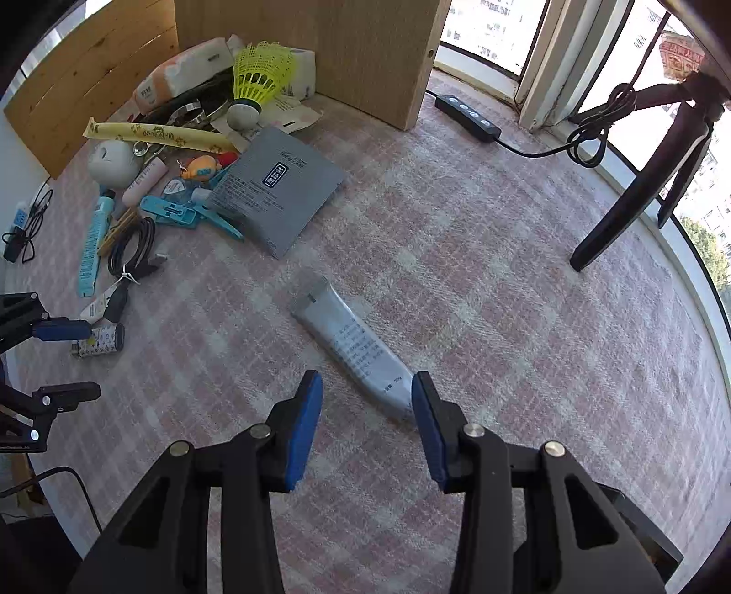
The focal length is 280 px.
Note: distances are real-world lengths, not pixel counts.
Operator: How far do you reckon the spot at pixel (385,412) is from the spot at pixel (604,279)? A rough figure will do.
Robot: 19 cm.
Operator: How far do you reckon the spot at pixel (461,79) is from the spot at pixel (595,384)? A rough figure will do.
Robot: 32 cm.
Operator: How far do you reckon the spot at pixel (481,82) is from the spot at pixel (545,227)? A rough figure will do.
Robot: 18 cm.
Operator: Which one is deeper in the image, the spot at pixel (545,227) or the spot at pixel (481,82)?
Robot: The spot at pixel (481,82).
